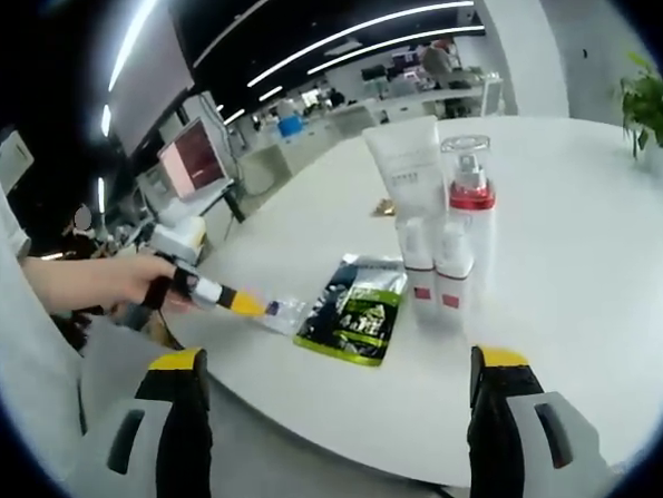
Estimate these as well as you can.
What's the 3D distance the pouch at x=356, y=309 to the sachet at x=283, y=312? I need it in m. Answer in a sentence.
My estimate is 0.110 m.
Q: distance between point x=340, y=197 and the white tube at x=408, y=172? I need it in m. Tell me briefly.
0.399 m
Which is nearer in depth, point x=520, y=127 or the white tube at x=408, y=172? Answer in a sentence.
The closer one is the white tube at x=408, y=172.
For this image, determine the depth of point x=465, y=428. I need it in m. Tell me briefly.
Around 0.125 m.
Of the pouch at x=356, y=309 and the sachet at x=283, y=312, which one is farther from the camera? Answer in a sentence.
The more distant is the sachet.
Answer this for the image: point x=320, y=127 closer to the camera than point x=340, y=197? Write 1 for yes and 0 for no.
0
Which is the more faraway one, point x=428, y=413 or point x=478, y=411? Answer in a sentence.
That would be point x=428, y=413.
